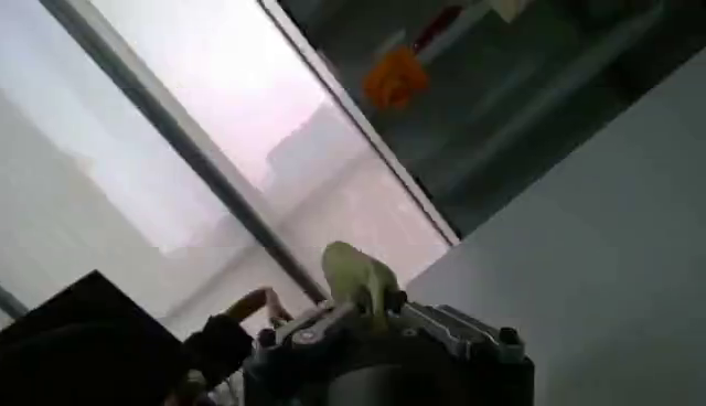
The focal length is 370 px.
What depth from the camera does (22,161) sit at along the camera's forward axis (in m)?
1.673

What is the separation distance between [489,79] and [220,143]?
1.222 metres

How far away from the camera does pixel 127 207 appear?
175.7 centimetres

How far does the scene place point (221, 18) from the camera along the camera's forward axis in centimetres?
155.8

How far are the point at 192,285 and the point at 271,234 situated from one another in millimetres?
503

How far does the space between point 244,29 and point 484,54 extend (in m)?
1.023

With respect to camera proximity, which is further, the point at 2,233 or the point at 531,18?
the point at 2,233

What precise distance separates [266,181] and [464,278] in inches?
53.29

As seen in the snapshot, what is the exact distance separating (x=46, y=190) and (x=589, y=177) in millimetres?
2158

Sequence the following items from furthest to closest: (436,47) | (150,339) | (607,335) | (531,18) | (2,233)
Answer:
1. (2,233)
2. (531,18)
3. (436,47)
4. (150,339)
5. (607,335)

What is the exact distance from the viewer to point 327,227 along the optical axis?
1810 millimetres

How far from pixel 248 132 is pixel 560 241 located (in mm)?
1489

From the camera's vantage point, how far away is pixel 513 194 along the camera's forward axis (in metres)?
1.555

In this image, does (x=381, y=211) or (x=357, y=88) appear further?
(x=381, y=211)

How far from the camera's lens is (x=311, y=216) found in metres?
1.797

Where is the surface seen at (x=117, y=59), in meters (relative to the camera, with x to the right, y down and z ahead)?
(-1.036, -0.650, 1.579)

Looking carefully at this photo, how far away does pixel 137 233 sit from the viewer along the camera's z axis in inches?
70.40

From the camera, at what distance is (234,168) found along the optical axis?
1.732 meters

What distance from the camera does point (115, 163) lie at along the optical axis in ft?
5.590

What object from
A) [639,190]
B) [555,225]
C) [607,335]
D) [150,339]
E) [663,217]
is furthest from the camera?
[150,339]

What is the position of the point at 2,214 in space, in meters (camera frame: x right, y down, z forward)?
(-1.675, 0.034, 1.725)

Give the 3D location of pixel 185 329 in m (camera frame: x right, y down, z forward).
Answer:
(-0.892, 0.645, 1.917)

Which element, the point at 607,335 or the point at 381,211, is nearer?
the point at 607,335
